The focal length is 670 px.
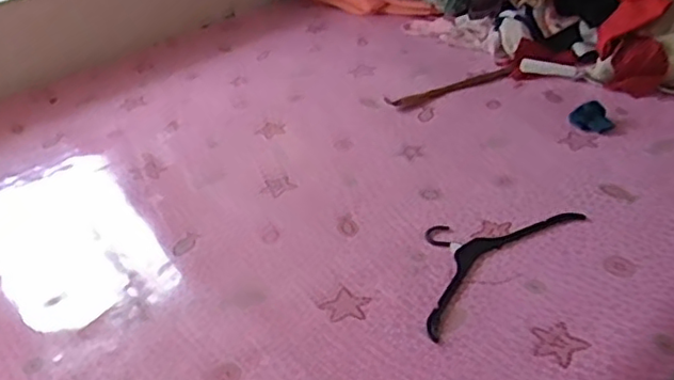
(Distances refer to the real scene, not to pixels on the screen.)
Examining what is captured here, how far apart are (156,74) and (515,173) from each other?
48.30 inches

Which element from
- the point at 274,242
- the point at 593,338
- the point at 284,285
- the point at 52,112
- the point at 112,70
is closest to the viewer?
the point at 593,338

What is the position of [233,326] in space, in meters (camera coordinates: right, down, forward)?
(-0.164, 0.214, 1.050)

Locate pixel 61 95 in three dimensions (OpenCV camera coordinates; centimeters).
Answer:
(-78.2, -26.8, 189.2)

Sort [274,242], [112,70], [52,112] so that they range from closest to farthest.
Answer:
[274,242] → [52,112] → [112,70]

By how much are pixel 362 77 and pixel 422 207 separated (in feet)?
2.123

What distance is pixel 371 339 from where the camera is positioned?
992 mm

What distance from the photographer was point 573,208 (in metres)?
1.219

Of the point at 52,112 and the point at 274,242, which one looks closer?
the point at 274,242

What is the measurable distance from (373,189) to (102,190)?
62.0 centimetres

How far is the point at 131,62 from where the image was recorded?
2.087 metres

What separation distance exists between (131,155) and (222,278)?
0.572 meters

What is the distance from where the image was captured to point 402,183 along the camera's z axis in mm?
1353

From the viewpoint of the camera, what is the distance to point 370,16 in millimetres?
2202

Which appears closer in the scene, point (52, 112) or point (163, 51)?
point (52, 112)

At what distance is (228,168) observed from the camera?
1.508 m

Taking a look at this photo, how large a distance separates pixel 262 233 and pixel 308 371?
1.253 feet

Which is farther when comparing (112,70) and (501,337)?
(112,70)

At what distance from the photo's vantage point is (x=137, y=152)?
1603 mm

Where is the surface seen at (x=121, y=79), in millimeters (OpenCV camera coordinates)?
(-643, -328, 1985)

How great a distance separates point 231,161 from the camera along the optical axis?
1.531 meters

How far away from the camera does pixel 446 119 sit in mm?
1536

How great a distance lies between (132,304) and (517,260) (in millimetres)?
649
